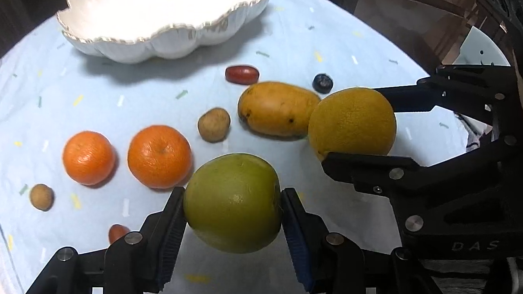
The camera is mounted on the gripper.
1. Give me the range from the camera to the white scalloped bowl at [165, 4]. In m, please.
0.313 m
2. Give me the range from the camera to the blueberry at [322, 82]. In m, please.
0.226 m
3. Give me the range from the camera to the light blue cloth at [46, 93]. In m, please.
0.227 m
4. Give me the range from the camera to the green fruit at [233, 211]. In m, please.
0.091 m
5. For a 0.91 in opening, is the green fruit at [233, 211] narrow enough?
no
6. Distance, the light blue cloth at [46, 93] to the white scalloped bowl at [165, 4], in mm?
210 mm
